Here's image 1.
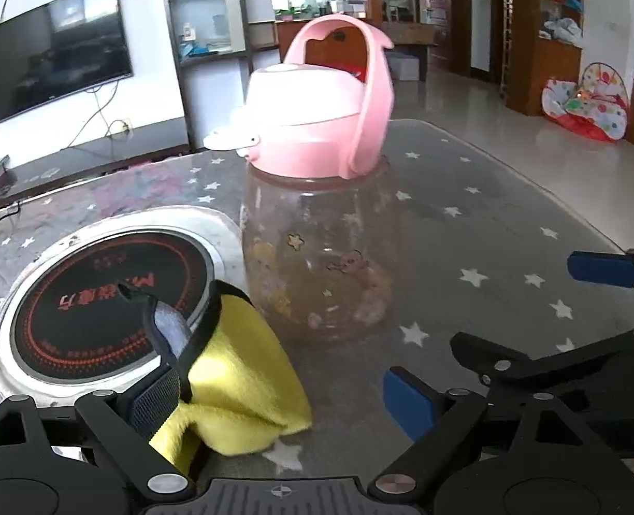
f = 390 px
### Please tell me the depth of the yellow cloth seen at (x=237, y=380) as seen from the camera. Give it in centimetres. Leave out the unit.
19.4

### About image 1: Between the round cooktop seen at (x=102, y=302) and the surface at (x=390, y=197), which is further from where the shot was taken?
round cooktop seen at (x=102, y=302)

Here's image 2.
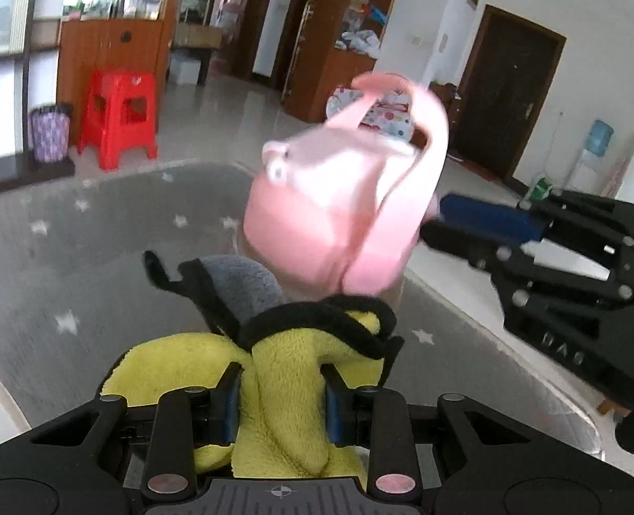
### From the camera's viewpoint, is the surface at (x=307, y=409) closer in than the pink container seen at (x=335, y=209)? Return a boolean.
True

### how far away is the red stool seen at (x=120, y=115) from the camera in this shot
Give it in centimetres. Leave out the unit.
174.1

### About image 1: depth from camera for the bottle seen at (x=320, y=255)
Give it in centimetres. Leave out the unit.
24.1

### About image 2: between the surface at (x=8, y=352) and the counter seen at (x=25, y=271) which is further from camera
counter seen at (x=25, y=271)

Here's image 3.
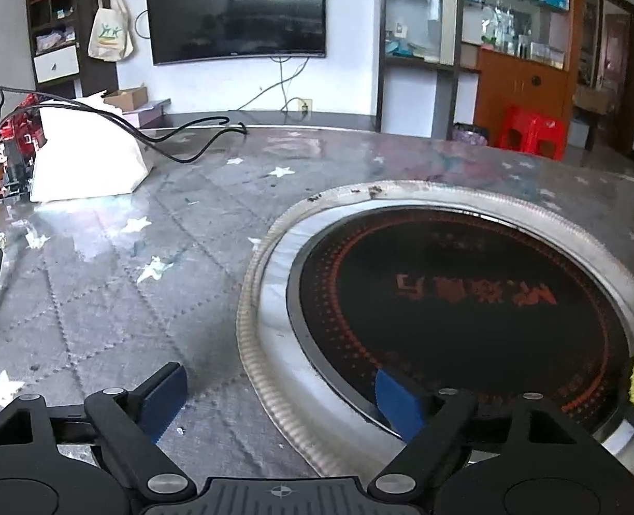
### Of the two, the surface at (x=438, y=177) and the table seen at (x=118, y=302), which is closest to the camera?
table seen at (x=118, y=302)

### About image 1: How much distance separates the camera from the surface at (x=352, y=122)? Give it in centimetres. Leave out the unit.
21.0

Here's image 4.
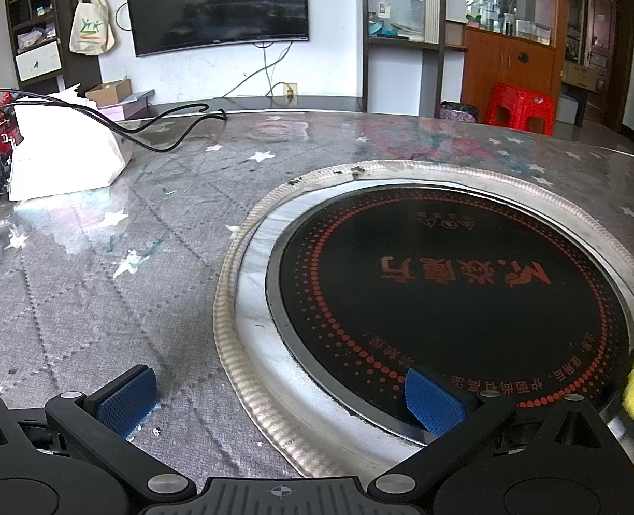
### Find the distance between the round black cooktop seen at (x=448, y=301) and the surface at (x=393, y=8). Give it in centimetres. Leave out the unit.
188.2

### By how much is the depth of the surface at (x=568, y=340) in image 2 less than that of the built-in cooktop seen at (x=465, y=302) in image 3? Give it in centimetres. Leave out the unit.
9.7

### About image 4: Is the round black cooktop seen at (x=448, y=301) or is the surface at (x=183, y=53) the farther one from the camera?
surface at (x=183, y=53)

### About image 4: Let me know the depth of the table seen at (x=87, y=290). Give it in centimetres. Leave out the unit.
19.7

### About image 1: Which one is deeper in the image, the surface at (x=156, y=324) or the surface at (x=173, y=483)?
surface at (x=156, y=324)

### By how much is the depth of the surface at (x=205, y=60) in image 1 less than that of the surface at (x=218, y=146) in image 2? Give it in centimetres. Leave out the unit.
67.8

